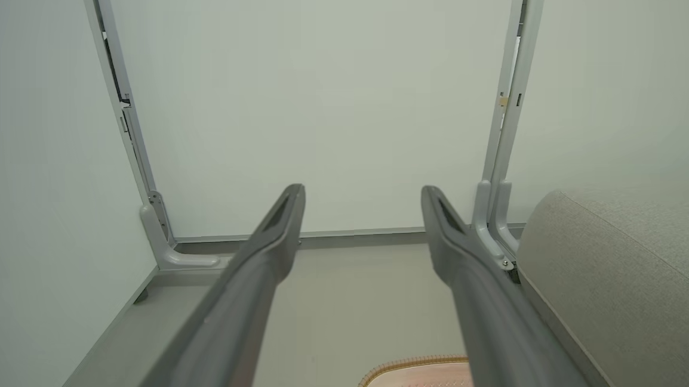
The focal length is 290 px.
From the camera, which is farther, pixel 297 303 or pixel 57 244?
pixel 297 303

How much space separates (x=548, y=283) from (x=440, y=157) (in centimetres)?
40.9

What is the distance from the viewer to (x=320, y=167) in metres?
0.832

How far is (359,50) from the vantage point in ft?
2.309

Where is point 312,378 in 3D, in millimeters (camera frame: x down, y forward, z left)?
(373, 604, 63)

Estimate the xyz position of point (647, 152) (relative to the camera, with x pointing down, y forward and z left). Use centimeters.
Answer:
(-12.8, 86.3, -96.9)

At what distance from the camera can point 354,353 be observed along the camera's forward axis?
651 mm

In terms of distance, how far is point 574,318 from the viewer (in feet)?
1.727

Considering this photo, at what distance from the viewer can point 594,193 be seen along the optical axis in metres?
0.562

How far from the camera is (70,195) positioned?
20.62 inches

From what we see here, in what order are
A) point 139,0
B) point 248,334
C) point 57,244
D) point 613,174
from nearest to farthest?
point 248,334, point 57,244, point 139,0, point 613,174

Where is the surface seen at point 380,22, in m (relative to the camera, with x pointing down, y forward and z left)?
(-0.411, 0.679, -0.087)

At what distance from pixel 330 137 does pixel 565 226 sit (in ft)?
1.878

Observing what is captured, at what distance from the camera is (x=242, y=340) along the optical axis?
0.205 feet

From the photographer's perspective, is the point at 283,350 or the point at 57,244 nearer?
the point at 57,244

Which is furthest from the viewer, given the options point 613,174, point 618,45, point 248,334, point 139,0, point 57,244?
point 613,174

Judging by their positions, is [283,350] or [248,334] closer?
[248,334]

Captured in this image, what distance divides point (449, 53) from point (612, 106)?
1.732 feet

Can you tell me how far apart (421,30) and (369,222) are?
0.555m

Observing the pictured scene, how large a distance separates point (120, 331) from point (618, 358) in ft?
3.284

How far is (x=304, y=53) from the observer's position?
0.701 m

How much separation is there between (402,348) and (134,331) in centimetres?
62.7

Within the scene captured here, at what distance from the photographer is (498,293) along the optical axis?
0.068 metres
